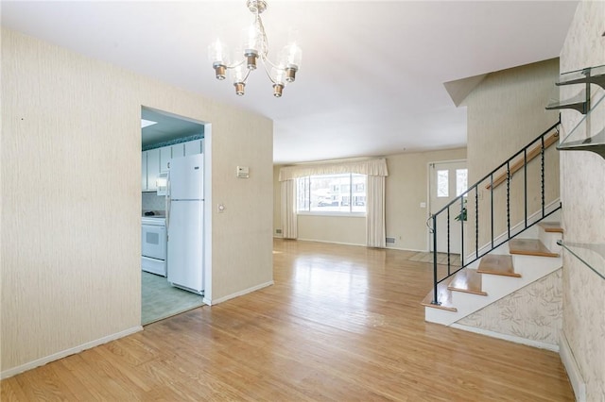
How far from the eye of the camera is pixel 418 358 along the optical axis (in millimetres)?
2121

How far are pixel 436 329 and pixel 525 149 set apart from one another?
1787mm

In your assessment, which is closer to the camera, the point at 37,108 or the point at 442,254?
the point at 37,108

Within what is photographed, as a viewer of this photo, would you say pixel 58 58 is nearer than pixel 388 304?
Yes

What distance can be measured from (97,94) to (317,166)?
6.04 meters

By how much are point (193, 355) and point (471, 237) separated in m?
3.13

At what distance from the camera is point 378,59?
7.47 feet

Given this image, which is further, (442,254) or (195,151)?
(442,254)

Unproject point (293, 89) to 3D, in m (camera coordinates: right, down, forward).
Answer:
(-0.09, -1.12, 2.89)

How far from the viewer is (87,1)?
163 centimetres

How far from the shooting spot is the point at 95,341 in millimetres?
2305

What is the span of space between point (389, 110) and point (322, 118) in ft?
2.87

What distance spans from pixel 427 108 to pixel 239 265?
9.83 ft

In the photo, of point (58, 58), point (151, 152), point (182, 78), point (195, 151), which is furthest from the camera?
point (151, 152)

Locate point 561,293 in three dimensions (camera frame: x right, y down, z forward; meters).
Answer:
(1.98, 0.70, 2.19)

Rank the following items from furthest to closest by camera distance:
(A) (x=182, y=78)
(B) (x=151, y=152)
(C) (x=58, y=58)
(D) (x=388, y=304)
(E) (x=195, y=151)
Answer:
(B) (x=151, y=152), (E) (x=195, y=151), (D) (x=388, y=304), (A) (x=182, y=78), (C) (x=58, y=58)

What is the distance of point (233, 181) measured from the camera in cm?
346

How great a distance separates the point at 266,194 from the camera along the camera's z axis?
3.93m

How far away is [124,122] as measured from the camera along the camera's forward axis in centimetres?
249

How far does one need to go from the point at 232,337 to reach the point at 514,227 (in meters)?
3.10

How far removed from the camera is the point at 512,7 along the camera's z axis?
1.66 meters

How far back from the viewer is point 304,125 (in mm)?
4305

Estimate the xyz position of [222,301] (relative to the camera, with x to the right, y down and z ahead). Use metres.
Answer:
(-0.92, 1.16, 3.31)
